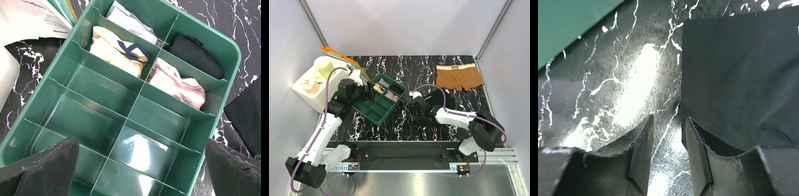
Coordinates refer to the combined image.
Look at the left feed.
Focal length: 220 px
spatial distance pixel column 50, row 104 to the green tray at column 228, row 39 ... 28.5 centimeters.
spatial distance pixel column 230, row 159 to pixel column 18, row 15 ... 32.0 centimeters.
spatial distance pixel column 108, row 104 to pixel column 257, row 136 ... 28.8 centimeters.
